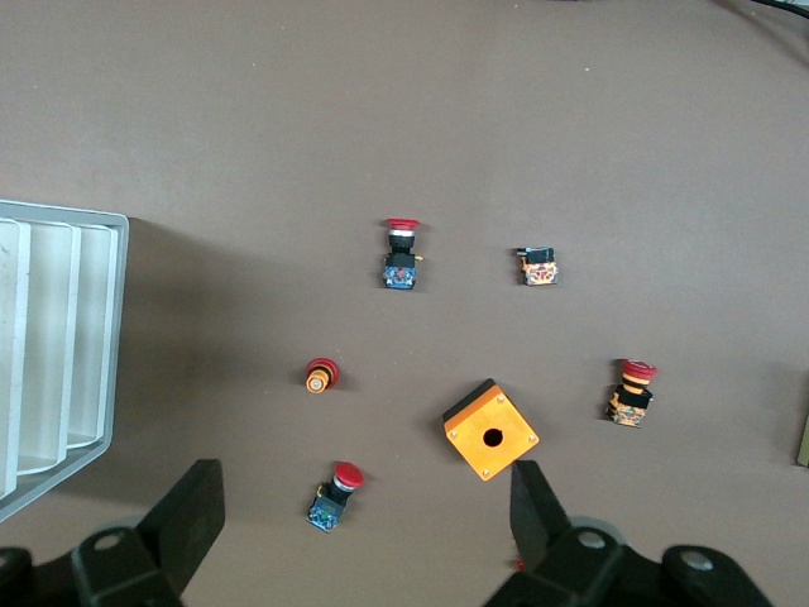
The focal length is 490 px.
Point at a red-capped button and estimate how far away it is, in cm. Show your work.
Location: (346, 473)
Edges: (337, 468), (363, 483)
Size in the image = sqrt((363 - 337)^2 + (483 - 468)^2) = 30 px
True size ≈ 3.6 cm
Depth = focal length * true size / size in the image = 490 * 3.6 / 30 = 58.8 cm
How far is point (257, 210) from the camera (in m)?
0.56
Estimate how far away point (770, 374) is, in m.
0.60
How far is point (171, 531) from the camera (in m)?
0.12
